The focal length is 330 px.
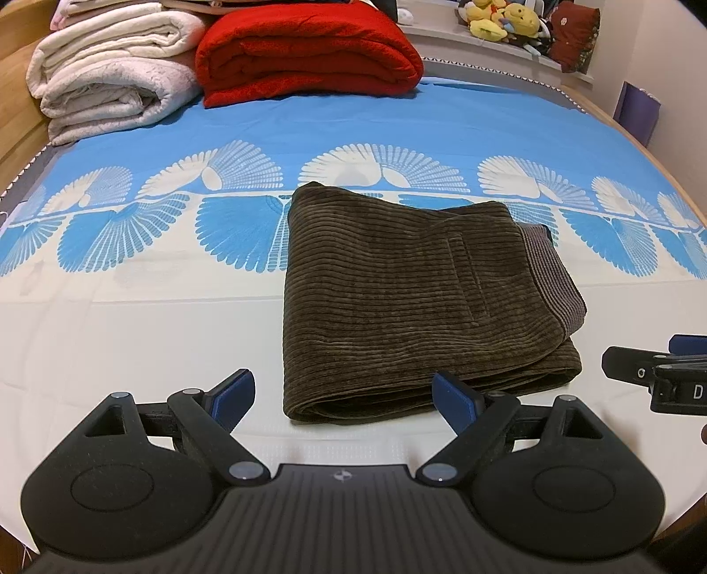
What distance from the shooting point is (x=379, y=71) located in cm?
66.6

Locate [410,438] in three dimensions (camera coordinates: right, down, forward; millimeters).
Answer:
(56, 121, 258)

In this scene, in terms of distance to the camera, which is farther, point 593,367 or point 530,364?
point 593,367

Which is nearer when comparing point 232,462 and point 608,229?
point 232,462

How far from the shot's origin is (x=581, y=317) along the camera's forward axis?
0.869 ft

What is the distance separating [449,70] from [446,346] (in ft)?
3.670

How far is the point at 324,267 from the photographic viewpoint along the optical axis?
0.302m

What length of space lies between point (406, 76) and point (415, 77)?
30 mm

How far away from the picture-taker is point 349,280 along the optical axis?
299 millimetres

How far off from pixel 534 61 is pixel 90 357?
5.483 feet

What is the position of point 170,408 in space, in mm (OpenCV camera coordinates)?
(-52, 33, 84)

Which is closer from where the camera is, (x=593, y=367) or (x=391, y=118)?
(x=593, y=367)

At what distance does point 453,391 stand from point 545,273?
24.6cm

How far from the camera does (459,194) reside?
481 mm

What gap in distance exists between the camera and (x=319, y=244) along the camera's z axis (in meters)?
0.313

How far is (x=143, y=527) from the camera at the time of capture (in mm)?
38

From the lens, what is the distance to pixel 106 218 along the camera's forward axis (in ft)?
1.455

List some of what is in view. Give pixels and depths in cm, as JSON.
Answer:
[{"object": "folded red blanket", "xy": [309, 53], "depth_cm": 60.5}, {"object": "bed sheet", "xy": [176, 331], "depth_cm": 32.5}]
